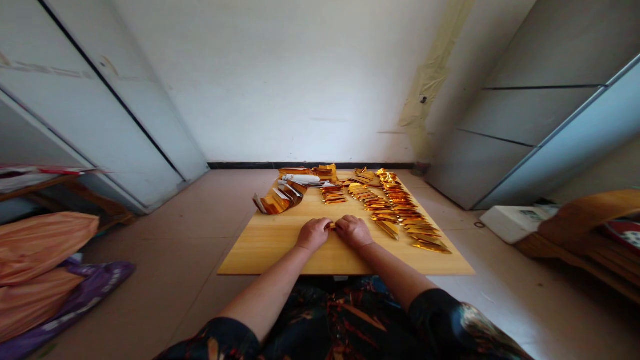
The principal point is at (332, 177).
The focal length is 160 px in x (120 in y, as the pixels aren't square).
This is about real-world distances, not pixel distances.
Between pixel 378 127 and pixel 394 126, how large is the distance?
15.7 centimetres

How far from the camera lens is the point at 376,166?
2.01 metres

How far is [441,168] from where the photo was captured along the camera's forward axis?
1.53 metres

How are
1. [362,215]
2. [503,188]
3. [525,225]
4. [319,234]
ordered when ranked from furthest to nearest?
[503,188] → [525,225] → [362,215] → [319,234]

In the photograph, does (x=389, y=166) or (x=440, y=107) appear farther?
(x=389, y=166)

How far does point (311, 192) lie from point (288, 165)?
4.130ft

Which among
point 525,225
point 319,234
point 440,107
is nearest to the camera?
point 319,234

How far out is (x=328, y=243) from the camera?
0.44 metres

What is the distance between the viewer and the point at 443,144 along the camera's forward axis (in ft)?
4.96

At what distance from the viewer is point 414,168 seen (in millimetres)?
1916

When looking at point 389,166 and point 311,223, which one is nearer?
point 311,223

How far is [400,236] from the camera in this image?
0.46m

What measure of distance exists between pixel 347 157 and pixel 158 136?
1.67 meters

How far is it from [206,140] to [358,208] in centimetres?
185.4

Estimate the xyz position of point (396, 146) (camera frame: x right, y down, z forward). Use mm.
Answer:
(732, -476, 1793)

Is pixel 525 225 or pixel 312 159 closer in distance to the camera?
pixel 525 225

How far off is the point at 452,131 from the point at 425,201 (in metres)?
0.84

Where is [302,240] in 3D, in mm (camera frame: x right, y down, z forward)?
(-72, 201, 383)

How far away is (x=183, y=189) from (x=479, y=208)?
2.69 m

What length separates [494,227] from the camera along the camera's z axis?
1.09 meters

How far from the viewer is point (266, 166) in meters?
1.80

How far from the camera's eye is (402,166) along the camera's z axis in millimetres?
1927

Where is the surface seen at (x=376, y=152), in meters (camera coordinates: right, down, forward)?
(0.506, -0.385, 1.806)
